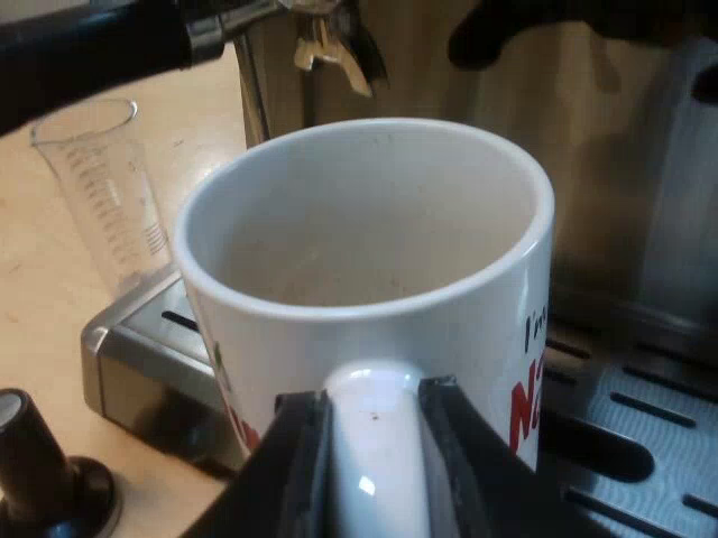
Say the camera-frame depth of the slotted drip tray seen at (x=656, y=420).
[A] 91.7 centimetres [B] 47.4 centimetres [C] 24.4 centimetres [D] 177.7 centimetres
[C]
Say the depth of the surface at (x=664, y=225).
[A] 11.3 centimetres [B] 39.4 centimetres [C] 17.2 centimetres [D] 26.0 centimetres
[D]
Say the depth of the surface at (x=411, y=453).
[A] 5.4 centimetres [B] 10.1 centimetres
[B]
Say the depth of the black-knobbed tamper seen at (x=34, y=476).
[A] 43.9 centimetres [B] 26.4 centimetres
[B]
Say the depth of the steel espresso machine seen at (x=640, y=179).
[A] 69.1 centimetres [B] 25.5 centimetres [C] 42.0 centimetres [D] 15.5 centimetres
[B]
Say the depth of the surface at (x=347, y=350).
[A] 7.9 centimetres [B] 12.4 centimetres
[B]
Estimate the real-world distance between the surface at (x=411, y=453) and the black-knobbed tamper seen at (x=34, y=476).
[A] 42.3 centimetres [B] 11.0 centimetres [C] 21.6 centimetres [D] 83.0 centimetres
[C]
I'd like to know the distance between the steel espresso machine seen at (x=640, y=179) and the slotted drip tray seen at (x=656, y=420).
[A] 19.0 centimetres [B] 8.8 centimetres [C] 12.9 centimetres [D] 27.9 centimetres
[B]
